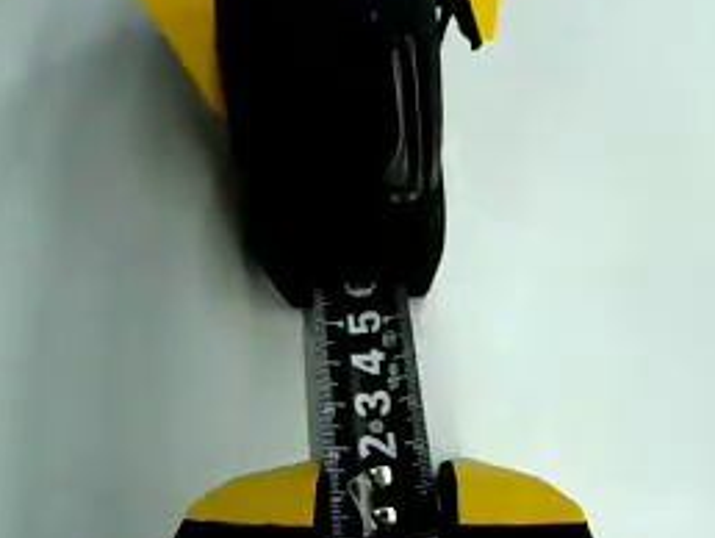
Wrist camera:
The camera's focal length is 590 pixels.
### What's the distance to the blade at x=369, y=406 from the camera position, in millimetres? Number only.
123

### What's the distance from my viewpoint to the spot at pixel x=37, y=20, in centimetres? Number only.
21.8

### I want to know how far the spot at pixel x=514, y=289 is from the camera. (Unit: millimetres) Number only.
146

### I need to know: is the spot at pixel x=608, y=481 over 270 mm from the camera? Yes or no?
No.

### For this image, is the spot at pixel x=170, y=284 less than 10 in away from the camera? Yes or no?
Yes.

